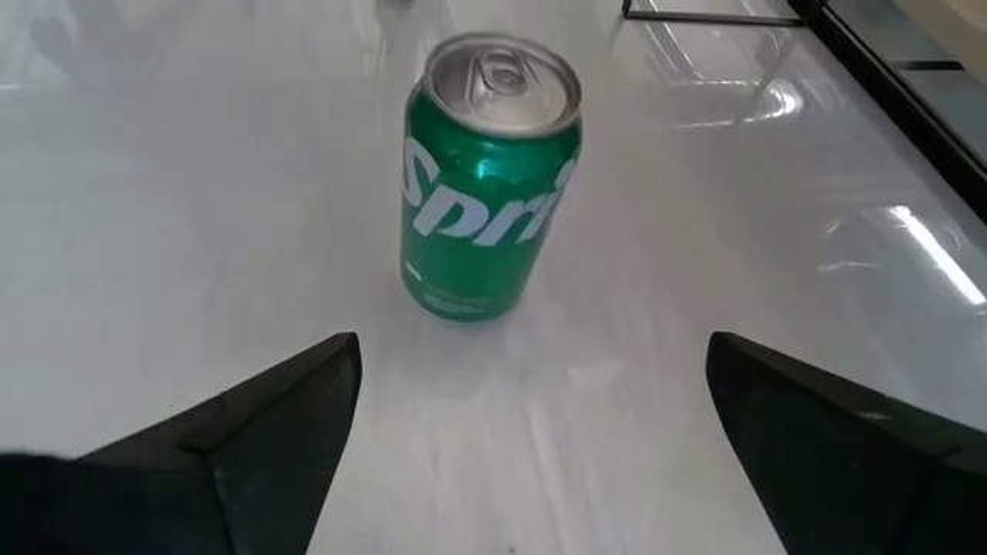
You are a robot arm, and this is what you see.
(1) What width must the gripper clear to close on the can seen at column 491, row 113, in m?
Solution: 0.06 metres.
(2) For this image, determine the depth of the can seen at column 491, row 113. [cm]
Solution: 16 centimetres.
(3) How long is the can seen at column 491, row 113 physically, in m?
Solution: 0.12 metres.
